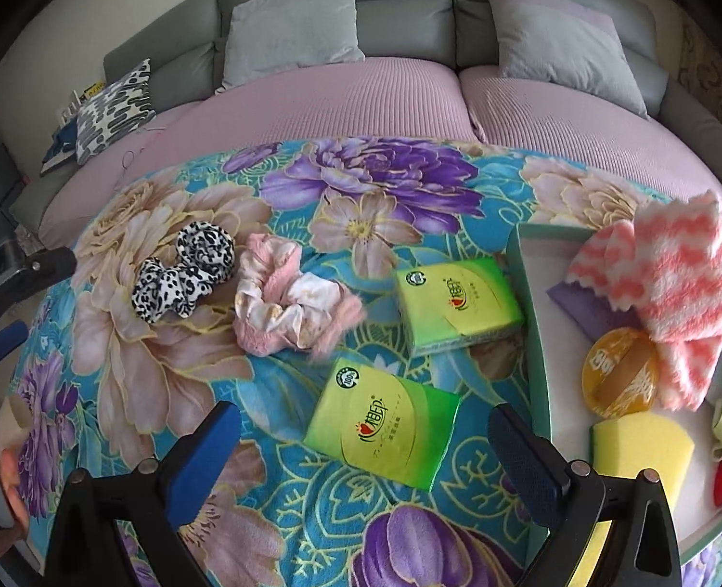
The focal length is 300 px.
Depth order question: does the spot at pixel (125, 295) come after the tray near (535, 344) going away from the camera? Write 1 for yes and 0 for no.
1
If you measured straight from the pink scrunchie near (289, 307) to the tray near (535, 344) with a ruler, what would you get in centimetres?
12.7
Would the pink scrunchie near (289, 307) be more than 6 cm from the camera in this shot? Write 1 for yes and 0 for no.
1
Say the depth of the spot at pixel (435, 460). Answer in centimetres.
10.6
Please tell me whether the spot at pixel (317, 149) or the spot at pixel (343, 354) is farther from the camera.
spot at pixel (317, 149)
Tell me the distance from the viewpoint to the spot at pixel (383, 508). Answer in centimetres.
11.4
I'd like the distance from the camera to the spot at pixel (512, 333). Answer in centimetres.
14.5
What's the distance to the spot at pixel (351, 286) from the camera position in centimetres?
18.5
